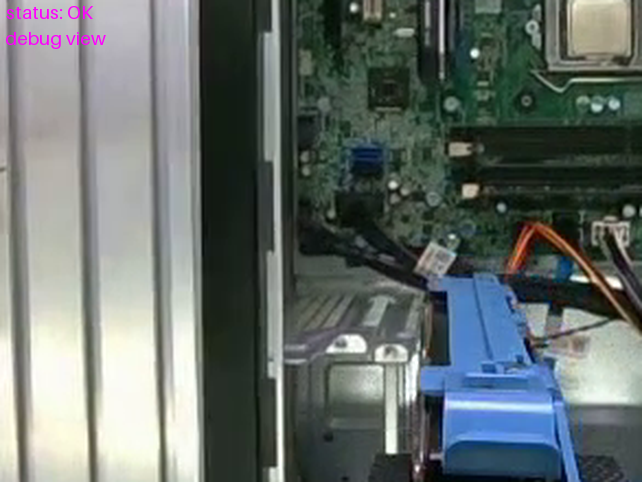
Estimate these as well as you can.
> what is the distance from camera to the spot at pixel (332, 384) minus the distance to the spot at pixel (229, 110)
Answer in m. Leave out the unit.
0.182
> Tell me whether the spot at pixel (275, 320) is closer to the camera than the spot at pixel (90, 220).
Yes.
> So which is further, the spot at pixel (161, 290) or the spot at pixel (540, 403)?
spot at pixel (161, 290)
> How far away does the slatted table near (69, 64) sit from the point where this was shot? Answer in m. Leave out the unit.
0.493
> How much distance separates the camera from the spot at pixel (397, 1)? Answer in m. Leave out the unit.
0.440
